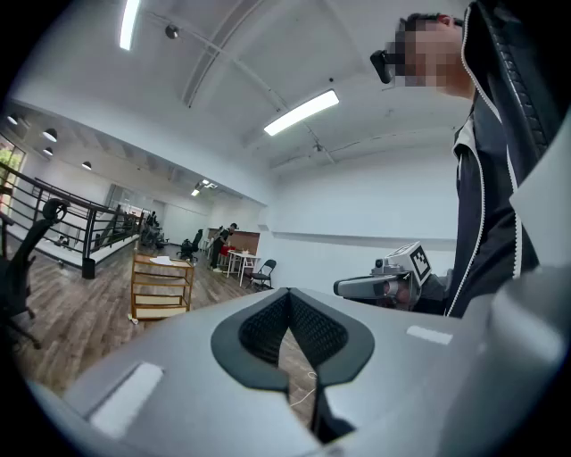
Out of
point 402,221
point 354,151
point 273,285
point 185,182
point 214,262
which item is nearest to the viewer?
point 402,221

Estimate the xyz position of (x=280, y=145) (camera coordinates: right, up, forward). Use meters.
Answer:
(-0.149, 1.798, 2.851)

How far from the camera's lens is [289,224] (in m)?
3.109

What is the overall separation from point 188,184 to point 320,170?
6.433 meters

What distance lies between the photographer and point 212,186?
173.24 inches

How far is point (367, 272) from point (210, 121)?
4.257 meters

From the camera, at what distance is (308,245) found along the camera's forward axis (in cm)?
277.4

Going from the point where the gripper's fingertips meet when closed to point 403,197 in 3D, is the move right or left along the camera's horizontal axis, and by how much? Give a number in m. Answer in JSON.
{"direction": "right", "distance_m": 1.874}

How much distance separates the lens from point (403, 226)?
1.685 m

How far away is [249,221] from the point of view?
4.470 m

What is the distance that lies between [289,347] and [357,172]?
9.858 feet

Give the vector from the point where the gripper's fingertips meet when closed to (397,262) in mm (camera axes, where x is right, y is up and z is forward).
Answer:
(203, -22, 100)

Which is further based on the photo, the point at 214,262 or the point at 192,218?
the point at 192,218

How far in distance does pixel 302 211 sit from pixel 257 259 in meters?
1.727

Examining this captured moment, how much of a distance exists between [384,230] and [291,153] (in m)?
2.585

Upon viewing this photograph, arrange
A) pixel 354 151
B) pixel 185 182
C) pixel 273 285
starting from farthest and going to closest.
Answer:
pixel 185 182 > pixel 273 285 > pixel 354 151

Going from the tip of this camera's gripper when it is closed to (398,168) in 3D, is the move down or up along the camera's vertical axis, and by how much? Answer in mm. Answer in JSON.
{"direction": "up", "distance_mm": 1027}

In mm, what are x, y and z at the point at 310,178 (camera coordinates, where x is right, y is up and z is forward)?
(560, 1073, 3037)

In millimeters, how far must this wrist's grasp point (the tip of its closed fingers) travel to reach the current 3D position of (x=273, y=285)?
3325

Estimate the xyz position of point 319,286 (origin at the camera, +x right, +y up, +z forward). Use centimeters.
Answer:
(62.5, -119.2, 239.0)

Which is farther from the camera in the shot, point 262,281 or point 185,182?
point 185,182

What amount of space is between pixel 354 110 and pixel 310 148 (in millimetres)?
1229

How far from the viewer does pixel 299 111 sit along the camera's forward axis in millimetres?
1510

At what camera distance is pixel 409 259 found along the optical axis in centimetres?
18.5

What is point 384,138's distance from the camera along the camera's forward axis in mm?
1827

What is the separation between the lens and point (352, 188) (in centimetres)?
234.5
